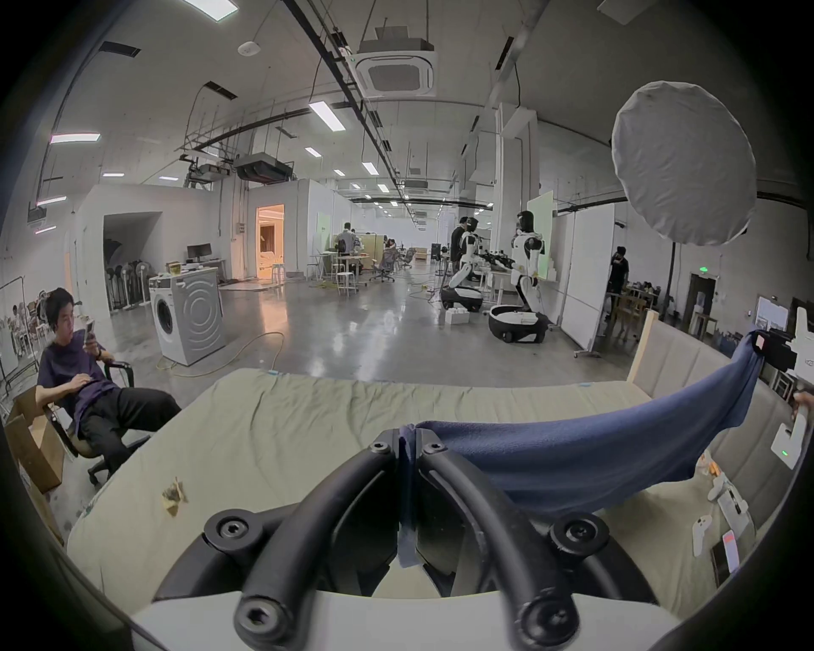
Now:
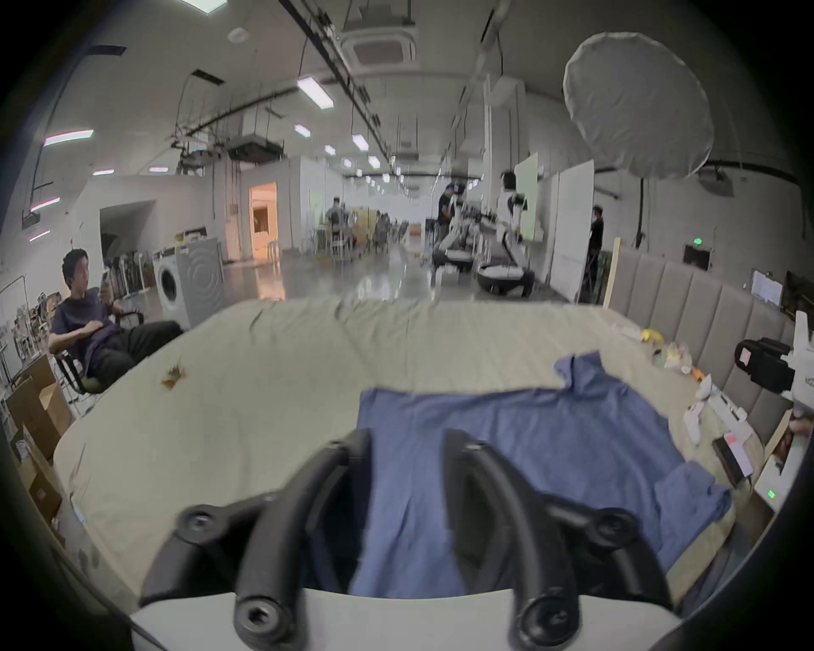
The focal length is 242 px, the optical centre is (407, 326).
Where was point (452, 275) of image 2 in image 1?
[462, 315]
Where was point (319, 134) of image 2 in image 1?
[329, 157]
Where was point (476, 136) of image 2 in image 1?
[487, 167]
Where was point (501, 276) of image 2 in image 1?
[514, 322]
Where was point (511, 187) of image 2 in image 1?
[529, 229]
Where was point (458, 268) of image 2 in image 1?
[469, 307]
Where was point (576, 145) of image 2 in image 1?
[584, 174]
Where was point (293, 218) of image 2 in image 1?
[299, 241]
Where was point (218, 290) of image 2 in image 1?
[217, 325]
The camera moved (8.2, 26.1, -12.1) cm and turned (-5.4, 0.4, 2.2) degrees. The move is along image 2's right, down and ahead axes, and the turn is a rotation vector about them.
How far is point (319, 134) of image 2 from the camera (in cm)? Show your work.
In image 1: (329, 157)
Lens distortion: too large to triangulate
Depth by eye ≈ 523.6 cm
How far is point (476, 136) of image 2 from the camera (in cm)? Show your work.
In image 1: (487, 167)
Lens distortion: too large to triangulate
Depth by eye ≈ 539.1 cm
